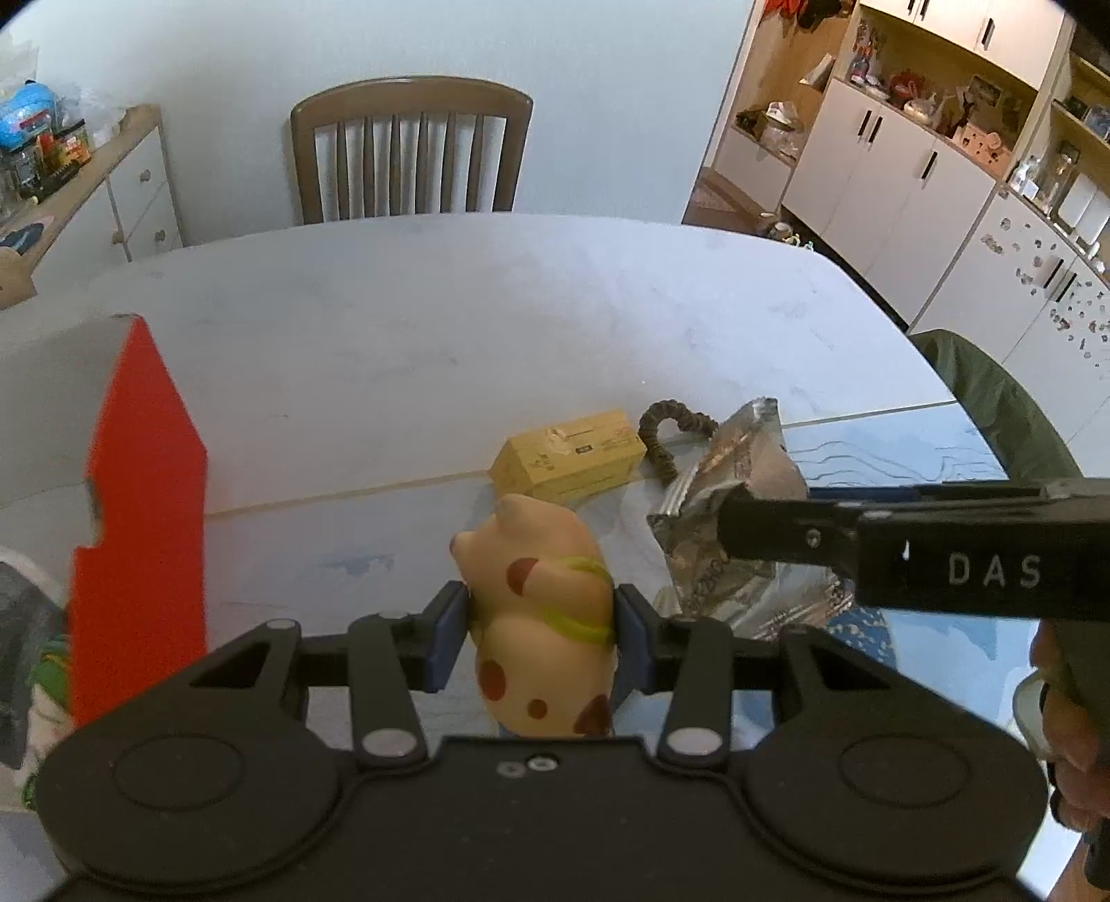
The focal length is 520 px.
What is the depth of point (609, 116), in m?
0.965
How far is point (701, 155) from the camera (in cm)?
110.8
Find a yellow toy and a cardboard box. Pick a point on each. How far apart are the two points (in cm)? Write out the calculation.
Yellow toy: at (533, 571), depth ≈ 14.0 cm
Cardboard box: at (564, 461), depth ≈ 25.8 cm
Difference in the image plane ≈ 3.5 cm
Depth difference = 25.8 - 14.0 = 11.8 cm
Straight-line distance = sqrt(difference in the image plane^2 + depth difference^2) = sqrt(3.5^2 + 11.8^2) = 12.3 cm
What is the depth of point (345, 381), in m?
0.307
